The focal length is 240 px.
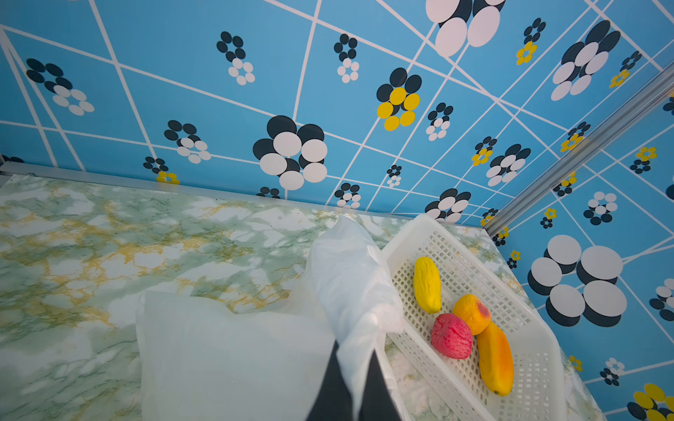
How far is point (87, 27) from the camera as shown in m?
0.302

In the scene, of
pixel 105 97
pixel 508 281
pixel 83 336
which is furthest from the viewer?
pixel 508 281

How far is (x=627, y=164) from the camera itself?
580 mm

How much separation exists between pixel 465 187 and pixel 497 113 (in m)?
0.219

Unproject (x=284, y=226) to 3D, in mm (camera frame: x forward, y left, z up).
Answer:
(501, 142, -61)

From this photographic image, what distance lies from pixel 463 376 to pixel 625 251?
50.1cm

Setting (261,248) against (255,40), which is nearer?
(255,40)

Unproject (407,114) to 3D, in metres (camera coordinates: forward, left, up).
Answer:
(0.488, -0.116, 0.156)

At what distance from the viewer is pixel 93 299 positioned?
309 mm

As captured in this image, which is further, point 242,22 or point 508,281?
point 508,281

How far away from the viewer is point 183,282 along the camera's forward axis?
1.184 feet

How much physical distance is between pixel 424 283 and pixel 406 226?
0.115 m

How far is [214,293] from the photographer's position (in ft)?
1.209

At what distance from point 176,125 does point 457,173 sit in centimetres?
64.3

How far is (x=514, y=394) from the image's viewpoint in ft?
1.395

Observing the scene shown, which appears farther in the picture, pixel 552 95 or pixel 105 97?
pixel 552 95

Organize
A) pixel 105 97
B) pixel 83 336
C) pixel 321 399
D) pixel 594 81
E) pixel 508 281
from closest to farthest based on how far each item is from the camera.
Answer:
pixel 321 399 → pixel 83 336 → pixel 105 97 → pixel 594 81 → pixel 508 281

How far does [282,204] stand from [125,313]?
11.69 inches

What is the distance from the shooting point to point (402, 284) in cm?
52.5

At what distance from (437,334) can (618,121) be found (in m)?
0.667

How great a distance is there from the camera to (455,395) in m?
0.363

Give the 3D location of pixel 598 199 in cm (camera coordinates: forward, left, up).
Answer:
(62.0, -64.9, -1.2)

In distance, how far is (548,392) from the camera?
0.393 meters
